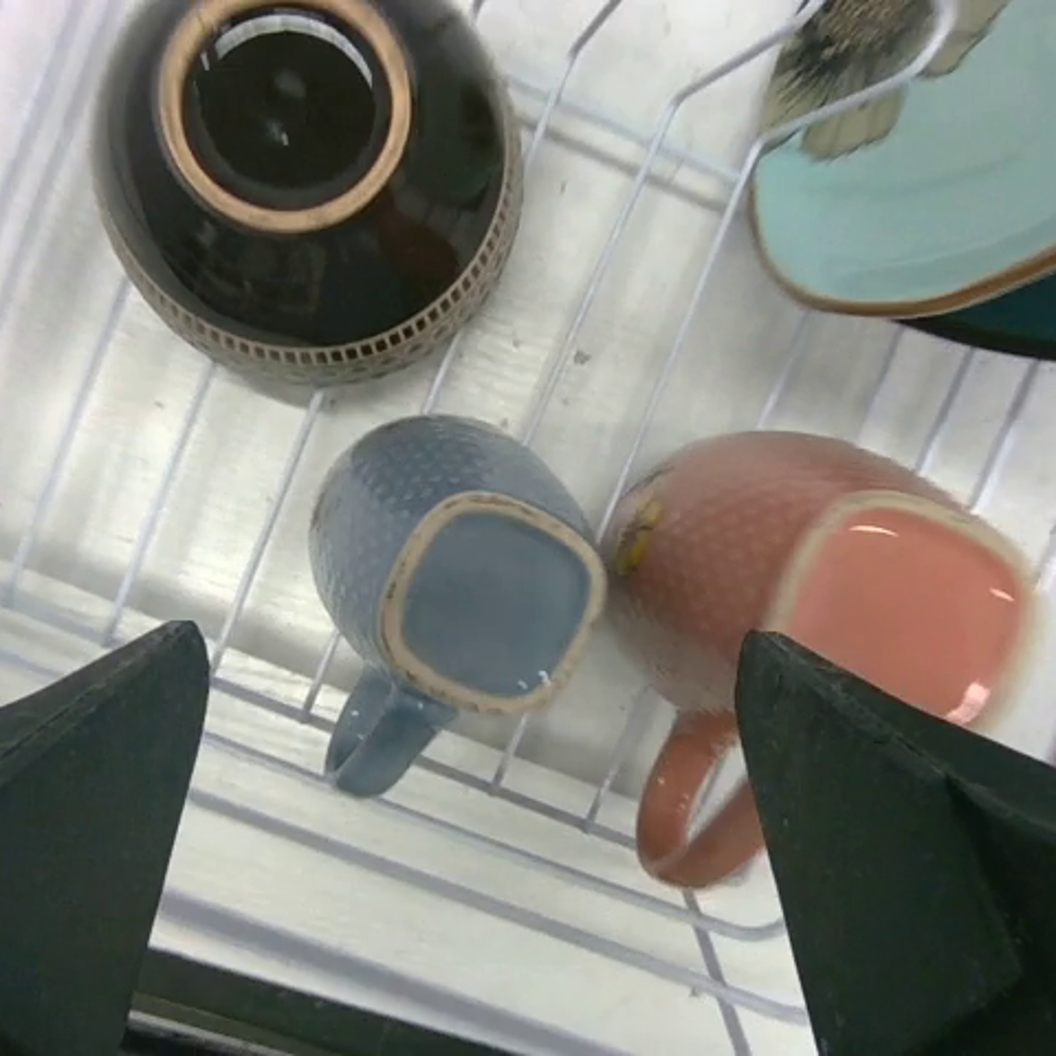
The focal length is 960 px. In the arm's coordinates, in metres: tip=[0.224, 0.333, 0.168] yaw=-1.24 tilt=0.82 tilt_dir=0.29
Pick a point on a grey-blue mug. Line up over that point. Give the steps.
Grey-blue mug: pixel (458, 570)
Spot straight below the gripper: (463, 608)
Gap right in the picture ≈ -0.001 m
Gap up in the picture ≈ 0.008 m
Picture right, in the arm's axes = (cos(yaw), sin(yaw)) = (cos(-1.24), sin(-1.24)) = (0.325, -0.946)
Picture up, in the arm's axes = (-sin(yaw), cos(yaw)) = (0.946, 0.325)
Move = gap right · picture right + gap up · picture up = -0.001 · (0.325, -0.946) + 0.008 · (0.946, 0.325) = (0.007, 0.004) m
Goal = tip + move = (0.224, 0.333) + (0.007, 0.004) = (0.231, 0.337) m
Distance to move = √(0.007² + 0.004²) = 0.008 m
Already lined up (within 0.02 m)? 0.008 < 0.02, so yes
